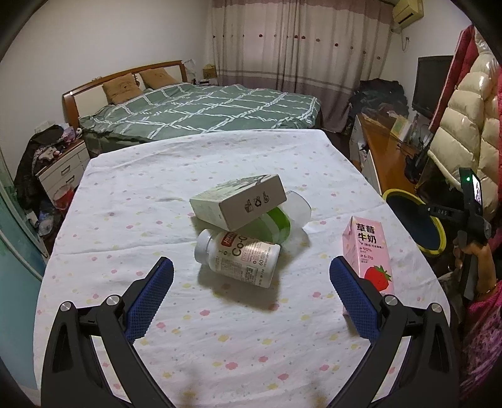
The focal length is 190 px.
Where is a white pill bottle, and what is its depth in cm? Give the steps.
Location: (238, 257)
Opposite edges: (229, 277), (241, 235)
Size in pixels = sqrt((241 - 229)^2 + (277 - 235)^2) = 44 px
Real size ≈ 4.5 cm
Depth = focal length * real size / size in pixels = 190 * 4.5 / 44 = 19.4 cm
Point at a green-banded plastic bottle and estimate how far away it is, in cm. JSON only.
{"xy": [282, 220], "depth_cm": 21.4}
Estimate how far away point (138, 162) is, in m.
0.371
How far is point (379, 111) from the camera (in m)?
1.509
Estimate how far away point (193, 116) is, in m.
1.204
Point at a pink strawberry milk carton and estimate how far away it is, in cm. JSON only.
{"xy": [370, 247], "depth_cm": 19.1}
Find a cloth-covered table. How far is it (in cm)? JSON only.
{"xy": [157, 188], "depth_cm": 31.8}
